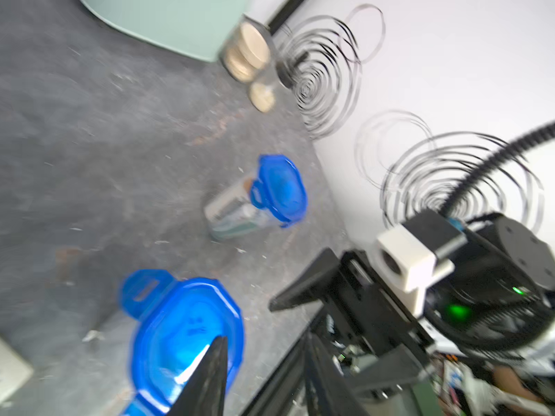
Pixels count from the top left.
(1) Along the gripper's pointing direction, would the blue lid @ column 279, row 191 lie beyond a 8.4 centimeters advance? Return a boolean.
Solution: True
(2) am i left of the blue lid @ column 279, row 191
Return a boolean.
Solution: True
